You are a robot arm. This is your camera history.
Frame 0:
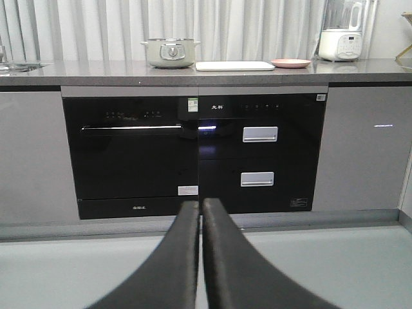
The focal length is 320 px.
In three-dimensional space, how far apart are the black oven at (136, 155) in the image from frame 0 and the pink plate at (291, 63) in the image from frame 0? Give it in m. 0.88 metres
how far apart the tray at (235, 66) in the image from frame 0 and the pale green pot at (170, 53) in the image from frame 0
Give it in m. 0.32 metres
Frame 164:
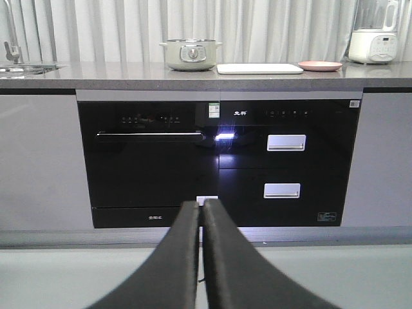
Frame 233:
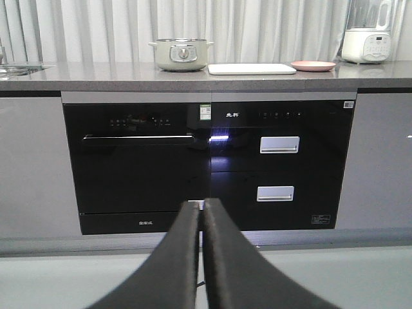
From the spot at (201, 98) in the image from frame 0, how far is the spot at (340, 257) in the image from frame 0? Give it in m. 0.99 metres
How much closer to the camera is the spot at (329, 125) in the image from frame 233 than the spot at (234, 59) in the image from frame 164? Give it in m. 0.55 metres
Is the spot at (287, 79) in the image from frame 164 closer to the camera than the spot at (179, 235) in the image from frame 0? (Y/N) N
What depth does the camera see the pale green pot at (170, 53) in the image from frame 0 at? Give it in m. 1.53 metres
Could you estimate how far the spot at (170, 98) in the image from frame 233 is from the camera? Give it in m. 1.27 metres
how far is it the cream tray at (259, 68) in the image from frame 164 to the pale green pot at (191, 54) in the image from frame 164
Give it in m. 0.35 metres
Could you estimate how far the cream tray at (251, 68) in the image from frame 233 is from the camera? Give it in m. 1.51 metres
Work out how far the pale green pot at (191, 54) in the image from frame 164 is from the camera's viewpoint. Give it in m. 1.41 metres
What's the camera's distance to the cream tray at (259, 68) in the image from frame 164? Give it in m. 1.53 metres
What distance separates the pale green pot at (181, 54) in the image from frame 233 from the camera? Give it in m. 1.39 metres
